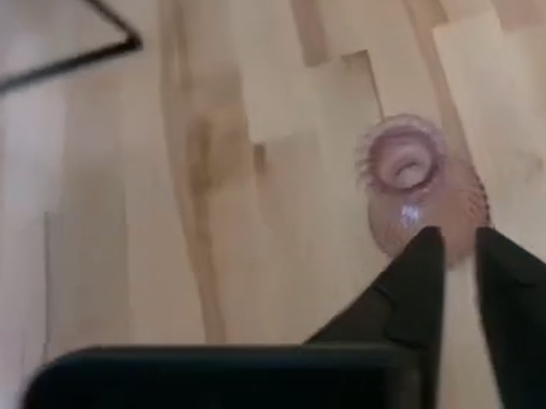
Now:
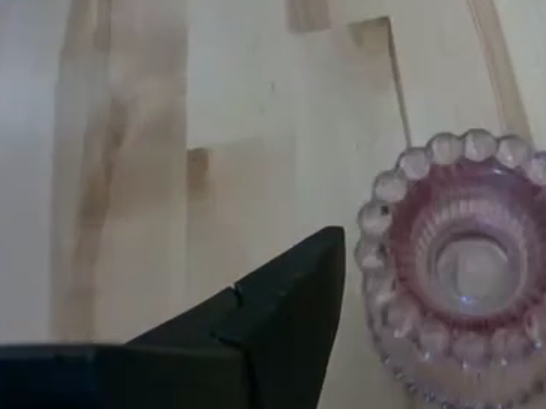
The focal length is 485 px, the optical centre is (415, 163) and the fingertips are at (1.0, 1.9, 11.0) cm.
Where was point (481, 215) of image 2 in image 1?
[412, 153]
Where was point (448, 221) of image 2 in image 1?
[398, 159]
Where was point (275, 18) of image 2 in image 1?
[294, 58]
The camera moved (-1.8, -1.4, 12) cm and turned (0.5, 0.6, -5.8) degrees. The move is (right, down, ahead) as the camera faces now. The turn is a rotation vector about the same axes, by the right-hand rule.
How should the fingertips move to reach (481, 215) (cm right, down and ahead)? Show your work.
Same point in image 1: (412, 153)
Lens distortion: small
Corrected for the turn = (412, 153) rotated by (-0.5, -0.6, 5.8) degrees = (408, 157)
Disparity in x = 408 - 481 = -73 px
Pixels from centre = 408 - 415 = -7 px
Depth = (focal length * move right - pixels from centre * move ahead) / disparity = (485 * (-1.8) - (-7) * 12) / (-73) = (-873 - (-84)) / (-73) = -789 / (-73) = 10.8 cm
Right of the camera = (x - centre x) * depth / focal length = (481 - 415) * 10.8 / 485 = 1.5 cm
Down from the camera = (y - centre y) * depth / focal length = (215 - 163) * 10.8 / 485 = 1.2 cm
From the fingertips = (right, down, depth) - fingertips = (1.5, 1.2, 10.8) - (1.0, 1.9, 11.0) = (0.5, -0.7, -0.2) cm
Would closing now pinch that exact spot? yes
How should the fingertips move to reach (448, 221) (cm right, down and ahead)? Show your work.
Same point in image 1: (398, 159)
Lens distortion: small
Corrected for the turn = (398, 159) rotated by (-0.5, -0.6, 5.8) degrees = (393, 161)
Disparity in y = 161 - 221 = -60 px
Pixels from centre = 161 - 163 = -2 px
Depth = (focal length * move down - pixels from centre * move ahead) / disparity = (485 * (-1.4) - (-2) * 12) / (-60) = (-679 - (-24)) / (-60) = -655 / (-60) = 10.9 cm
Right of the camera = (x - centre x) * depth / focal length = (448 - 415) * 10.9 / 485 = 0.7 cm
Down from the camera = (y - centre y) * depth / focal length = (221 - 163) * 10.9 / 485 = 1.3 cm
From the fingertips = (right, down, depth) - fingertips = (0.7, 1.3, 10.9) - (1.0, 1.9, 11.0) = (-0.3, -0.6, -0.1) cm
Would closing now pinch that exact spot? yes
